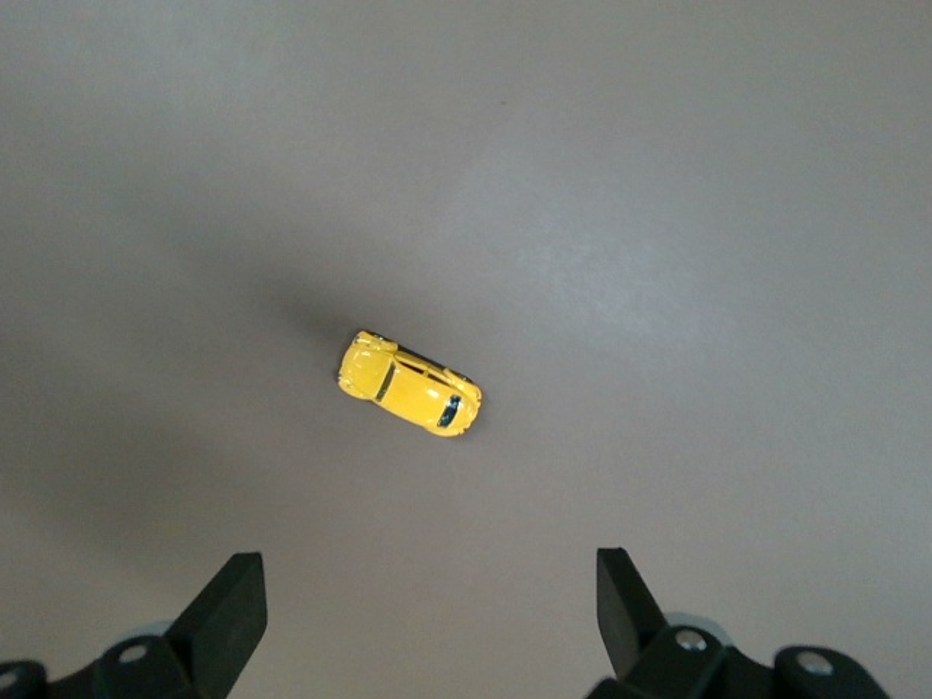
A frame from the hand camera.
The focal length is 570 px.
Ignore everything else; how wide is the yellow beetle car near (423, 392)? In mm, please. A rough figure will do. -> around 45mm
From end to end, how long is the yellow beetle car near (423, 392)? In mm, please. A rough figure will do. -> around 102mm
